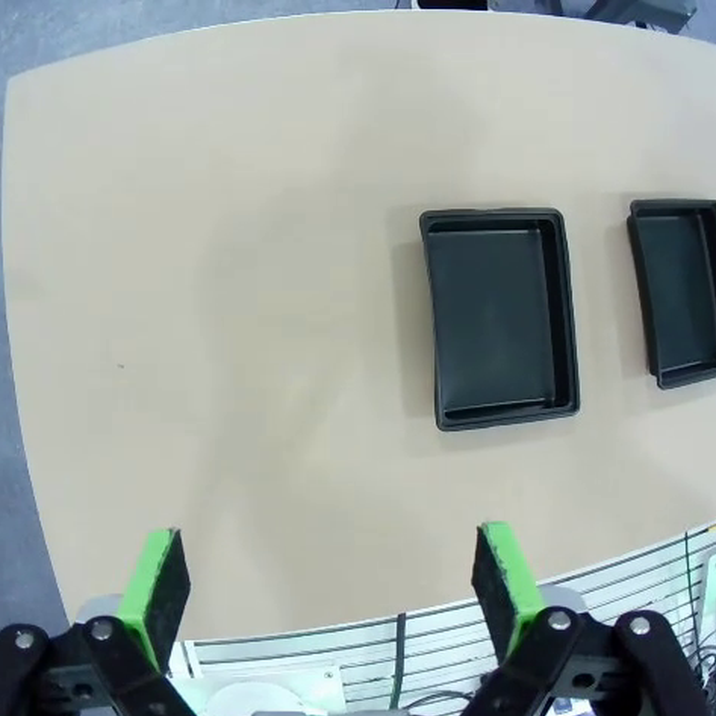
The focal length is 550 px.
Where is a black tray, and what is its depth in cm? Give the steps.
Position in the image: (500, 261)
Edge pixels: (492, 210), (508, 423)
Apparent span = sqrt((508 - 492)^2 + (423 - 210)^2) = 214 px
Physical span ≈ 19.0 cm
Depth = focal length * physical span / apparent span = 550 * 19.0 / 214 = 48.8 cm
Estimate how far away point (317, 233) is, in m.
0.473
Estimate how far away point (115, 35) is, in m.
1.242
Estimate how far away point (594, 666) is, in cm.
8.8
